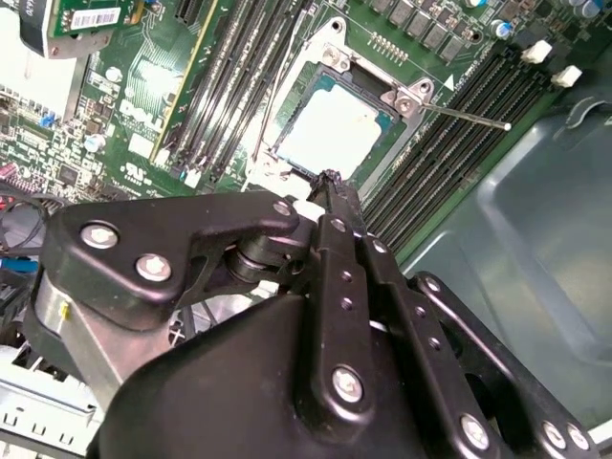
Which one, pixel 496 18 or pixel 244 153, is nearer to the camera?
pixel 496 18

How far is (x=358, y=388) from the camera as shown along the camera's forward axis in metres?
0.064

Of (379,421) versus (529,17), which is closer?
(379,421)

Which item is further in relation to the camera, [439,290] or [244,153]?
[244,153]

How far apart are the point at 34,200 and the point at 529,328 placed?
0.946 feet

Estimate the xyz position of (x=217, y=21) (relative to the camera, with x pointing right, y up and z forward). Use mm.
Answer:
(-40, 94, 173)

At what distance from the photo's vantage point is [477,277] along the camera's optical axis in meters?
0.194

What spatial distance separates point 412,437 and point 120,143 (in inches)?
9.00

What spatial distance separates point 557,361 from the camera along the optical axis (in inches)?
5.32

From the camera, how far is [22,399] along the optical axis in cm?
24.0

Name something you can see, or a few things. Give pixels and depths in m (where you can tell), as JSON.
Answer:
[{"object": "thin lever", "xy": [469, 117]}, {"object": "cpu", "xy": [335, 129], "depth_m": 0.209}]

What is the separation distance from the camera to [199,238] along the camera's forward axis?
8.9cm

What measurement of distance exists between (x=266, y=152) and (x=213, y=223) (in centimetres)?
13.6

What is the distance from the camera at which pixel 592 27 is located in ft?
0.599

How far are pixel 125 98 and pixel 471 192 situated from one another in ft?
0.699

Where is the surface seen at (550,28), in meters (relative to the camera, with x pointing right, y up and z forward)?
(0.120, 0.097, 0.184)

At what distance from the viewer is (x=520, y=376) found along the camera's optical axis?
0.321 ft

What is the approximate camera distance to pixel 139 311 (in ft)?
0.223
